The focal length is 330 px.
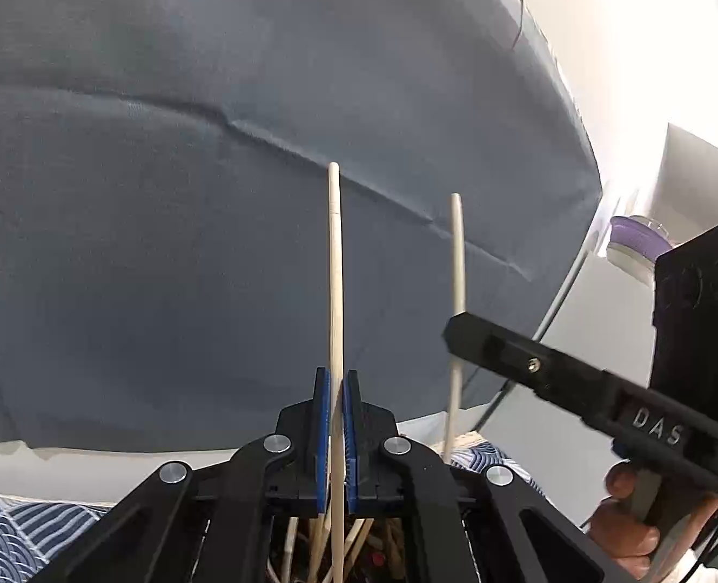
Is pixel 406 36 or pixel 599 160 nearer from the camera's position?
pixel 406 36

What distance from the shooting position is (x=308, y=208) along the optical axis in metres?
0.229

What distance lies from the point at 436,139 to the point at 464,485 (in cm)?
26.9

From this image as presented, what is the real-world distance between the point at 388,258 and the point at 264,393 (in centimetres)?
17.4

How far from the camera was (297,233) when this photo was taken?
0.234m

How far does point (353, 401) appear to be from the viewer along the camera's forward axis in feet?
0.320

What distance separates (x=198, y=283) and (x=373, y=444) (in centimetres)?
17.6

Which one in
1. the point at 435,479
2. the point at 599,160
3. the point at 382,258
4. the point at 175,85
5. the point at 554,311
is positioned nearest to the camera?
the point at 435,479

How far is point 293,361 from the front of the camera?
300 mm

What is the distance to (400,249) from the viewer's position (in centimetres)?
30.4

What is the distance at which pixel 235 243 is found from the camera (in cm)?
21.0

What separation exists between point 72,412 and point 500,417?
941 mm

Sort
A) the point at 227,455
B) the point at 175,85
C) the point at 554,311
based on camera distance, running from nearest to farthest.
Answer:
the point at 175,85, the point at 227,455, the point at 554,311

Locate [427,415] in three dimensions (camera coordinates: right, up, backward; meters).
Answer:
(0.129, -0.229, -0.581)

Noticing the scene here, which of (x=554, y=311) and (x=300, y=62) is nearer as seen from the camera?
(x=300, y=62)

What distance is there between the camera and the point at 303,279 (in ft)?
0.851

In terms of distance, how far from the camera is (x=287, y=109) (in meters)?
0.183

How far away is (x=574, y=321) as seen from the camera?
732 millimetres

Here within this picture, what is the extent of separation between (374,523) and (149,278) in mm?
218

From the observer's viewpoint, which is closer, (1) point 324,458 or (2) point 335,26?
(1) point 324,458

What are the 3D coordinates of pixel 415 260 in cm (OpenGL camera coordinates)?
(5.5, 3.1, -32.5)

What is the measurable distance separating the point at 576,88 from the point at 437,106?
34.1 cm

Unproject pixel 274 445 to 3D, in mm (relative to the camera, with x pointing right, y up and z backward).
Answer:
(-21, -39, -75)
